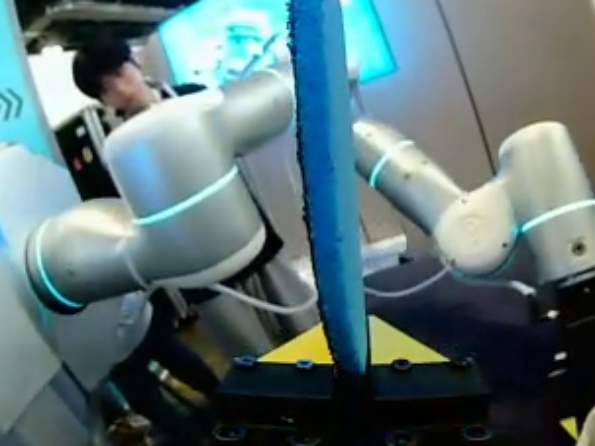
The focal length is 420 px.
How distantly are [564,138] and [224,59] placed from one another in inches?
66.11

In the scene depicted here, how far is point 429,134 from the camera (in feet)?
6.476

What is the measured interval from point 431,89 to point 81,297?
6.018ft

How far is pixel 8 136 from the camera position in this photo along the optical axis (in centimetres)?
195.4

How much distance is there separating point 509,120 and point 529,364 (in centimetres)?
152.4

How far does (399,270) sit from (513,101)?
3.930 feet

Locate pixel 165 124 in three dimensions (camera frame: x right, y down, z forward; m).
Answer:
(-0.131, -0.092, 0.384)

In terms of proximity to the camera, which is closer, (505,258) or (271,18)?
(505,258)

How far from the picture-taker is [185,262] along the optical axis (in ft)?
1.320

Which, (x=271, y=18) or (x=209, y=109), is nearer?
(x=209, y=109)

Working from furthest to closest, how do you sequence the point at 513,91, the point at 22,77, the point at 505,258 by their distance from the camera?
the point at 22,77, the point at 513,91, the point at 505,258

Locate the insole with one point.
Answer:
(324, 177)

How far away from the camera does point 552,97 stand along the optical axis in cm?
153.9

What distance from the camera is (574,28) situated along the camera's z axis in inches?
51.17

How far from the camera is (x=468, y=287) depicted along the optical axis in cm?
83.3

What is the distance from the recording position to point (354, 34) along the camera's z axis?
1.546 metres

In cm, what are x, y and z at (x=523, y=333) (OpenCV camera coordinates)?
(38.6, 20.6, 63.3)

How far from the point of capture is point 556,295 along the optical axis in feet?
1.292
